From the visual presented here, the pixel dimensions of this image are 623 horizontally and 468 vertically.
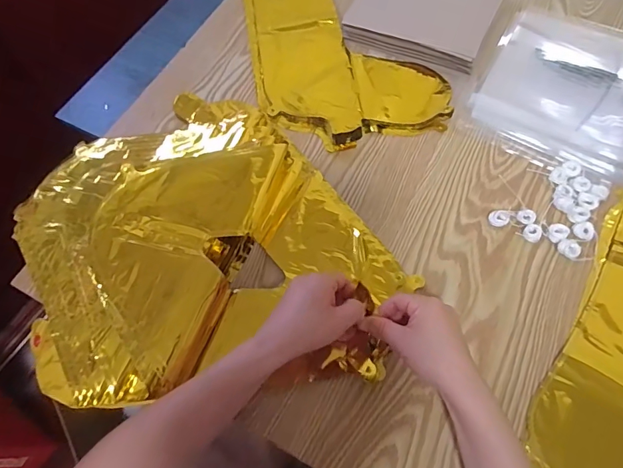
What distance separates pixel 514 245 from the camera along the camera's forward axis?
19.15 inches

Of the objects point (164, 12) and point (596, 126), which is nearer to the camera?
point (596, 126)

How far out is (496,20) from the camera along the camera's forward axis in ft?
2.061

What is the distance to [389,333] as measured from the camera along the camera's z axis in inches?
15.84

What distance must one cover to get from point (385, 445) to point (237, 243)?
257 millimetres

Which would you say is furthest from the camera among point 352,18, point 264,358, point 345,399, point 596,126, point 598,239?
point 352,18

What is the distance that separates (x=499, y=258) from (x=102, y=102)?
1.909 ft

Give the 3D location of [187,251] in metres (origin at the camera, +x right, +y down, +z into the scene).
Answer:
(-0.132, 0.018, 0.453)

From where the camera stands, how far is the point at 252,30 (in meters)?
0.647

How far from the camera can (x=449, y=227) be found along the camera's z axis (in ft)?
1.639

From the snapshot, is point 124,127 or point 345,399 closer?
point 345,399

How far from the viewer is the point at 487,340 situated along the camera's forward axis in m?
0.444

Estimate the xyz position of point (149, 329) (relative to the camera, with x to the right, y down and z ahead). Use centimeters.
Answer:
(-16.5, 9.6, 43.3)

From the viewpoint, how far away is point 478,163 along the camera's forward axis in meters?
0.536

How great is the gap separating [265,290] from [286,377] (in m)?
0.095

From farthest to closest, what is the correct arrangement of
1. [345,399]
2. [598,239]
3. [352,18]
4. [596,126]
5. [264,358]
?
[352,18] > [596,126] > [598,239] > [345,399] > [264,358]

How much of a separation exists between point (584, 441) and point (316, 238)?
32.8cm

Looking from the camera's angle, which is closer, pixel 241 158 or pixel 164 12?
pixel 241 158

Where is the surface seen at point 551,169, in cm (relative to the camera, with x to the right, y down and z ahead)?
(29.2, -7.8, 51.4)

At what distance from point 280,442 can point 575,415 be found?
0.285 meters

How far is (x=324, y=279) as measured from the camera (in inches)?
15.58

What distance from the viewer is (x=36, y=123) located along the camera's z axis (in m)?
1.097

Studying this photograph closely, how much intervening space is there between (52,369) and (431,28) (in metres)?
0.651
